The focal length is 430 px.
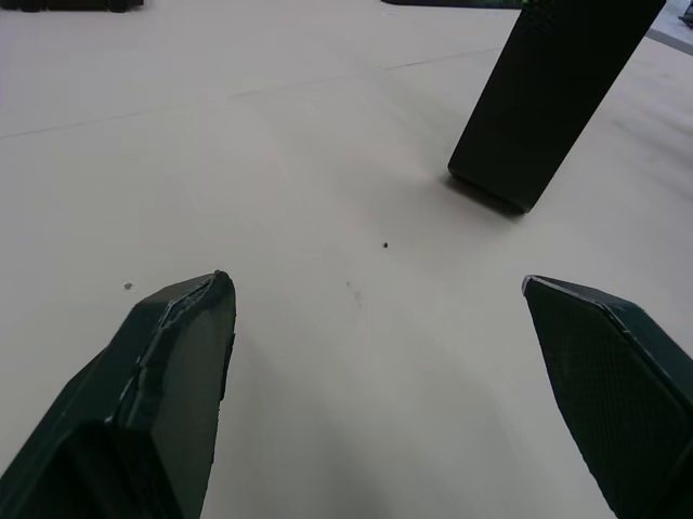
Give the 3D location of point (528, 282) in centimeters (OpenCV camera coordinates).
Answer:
(4.3, 0.6, 10.0)

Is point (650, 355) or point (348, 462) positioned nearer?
point (650, 355)

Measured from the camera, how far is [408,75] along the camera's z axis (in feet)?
1.113

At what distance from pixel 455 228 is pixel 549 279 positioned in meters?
0.120

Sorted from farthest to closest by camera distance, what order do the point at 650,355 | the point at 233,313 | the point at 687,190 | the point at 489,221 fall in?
the point at 687,190 → the point at 489,221 → the point at 233,313 → the point at 650,355

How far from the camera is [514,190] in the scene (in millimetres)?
217

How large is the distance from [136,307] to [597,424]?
0.081m

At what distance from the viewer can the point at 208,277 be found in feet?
0.303

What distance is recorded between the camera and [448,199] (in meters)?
0.230

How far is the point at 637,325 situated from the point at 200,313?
72mm

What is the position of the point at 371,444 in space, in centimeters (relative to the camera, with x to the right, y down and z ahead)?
(0.7, 5.4, 12.3)

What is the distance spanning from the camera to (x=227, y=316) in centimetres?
9.3

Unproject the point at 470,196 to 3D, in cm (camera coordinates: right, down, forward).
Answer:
(6.9, -3.4, 23.5)

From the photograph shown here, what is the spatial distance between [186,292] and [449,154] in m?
0.218

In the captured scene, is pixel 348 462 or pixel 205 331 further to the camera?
pixel 348 462

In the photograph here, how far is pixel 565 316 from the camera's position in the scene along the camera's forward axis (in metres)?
0.083

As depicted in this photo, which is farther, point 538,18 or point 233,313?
point 538,18

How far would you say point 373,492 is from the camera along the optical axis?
11.4 cm

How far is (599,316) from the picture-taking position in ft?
0.237

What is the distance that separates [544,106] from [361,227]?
0.325 feet

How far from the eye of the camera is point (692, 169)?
317mm

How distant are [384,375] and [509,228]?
0.395ft

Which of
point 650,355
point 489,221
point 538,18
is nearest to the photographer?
point 650,355
